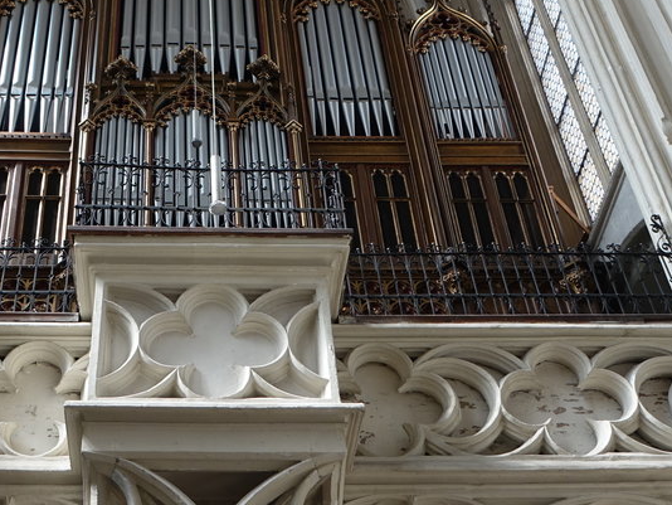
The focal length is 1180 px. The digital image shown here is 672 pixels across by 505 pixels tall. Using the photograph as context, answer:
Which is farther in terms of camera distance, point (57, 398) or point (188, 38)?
point (188, 38)

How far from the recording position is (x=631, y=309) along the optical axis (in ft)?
27.0

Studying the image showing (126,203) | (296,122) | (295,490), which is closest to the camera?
(295,490)

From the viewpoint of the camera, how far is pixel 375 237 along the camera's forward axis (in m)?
8.58

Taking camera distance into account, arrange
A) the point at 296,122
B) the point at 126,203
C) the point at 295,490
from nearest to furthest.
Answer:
the point at 295,490, the point at 126,203, the point at 296,122

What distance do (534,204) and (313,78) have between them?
2.35 m

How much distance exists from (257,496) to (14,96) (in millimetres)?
5663

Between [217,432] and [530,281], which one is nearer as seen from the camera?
[217,432]

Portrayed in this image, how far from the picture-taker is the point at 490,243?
8806 millimetres

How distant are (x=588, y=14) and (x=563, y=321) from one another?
7.09 ft

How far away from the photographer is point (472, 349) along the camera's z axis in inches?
249

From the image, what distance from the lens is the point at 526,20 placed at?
1226 cm

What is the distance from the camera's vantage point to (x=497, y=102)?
1009 centimetres

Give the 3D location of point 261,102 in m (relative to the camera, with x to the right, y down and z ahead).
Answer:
(-0.58, -1.15, 9.05)

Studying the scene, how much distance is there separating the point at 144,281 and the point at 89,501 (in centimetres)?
121

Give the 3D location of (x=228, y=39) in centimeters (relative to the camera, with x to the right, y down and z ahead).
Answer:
(-95, -186, 1029)

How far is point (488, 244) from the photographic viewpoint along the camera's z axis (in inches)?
344

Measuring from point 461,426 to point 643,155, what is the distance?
214 centimetres

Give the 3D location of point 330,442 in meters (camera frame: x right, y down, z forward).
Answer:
(-0.03, 0.83, 5.18)

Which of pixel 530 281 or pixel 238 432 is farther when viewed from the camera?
pixel 530 281

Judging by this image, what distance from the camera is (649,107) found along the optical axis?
7086mm

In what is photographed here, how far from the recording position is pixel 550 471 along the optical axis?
18.8 ft

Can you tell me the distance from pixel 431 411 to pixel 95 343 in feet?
5.77
